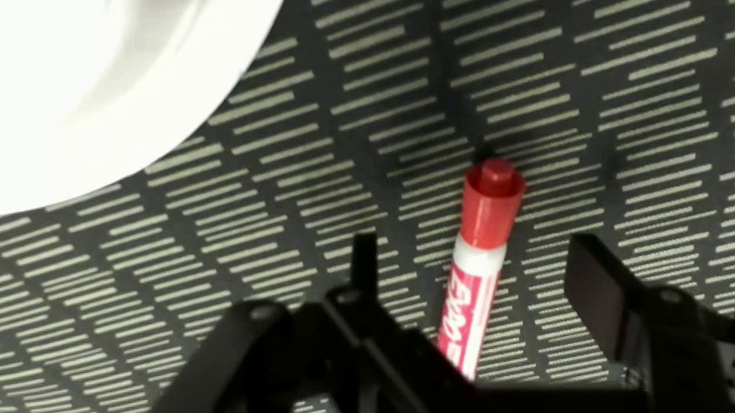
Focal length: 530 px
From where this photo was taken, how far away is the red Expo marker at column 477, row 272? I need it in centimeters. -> ~17.5 cm
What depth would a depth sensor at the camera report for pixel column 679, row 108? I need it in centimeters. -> ~15.4 cm
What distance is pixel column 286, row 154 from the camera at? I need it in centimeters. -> ~16.3 cm
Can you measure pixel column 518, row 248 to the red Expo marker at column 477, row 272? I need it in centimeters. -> ~2.5 cm
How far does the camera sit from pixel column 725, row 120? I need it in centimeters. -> ~15.7 cm
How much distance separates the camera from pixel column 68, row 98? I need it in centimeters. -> ~14.7 cm
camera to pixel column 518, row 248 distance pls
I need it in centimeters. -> ~19.1 cm
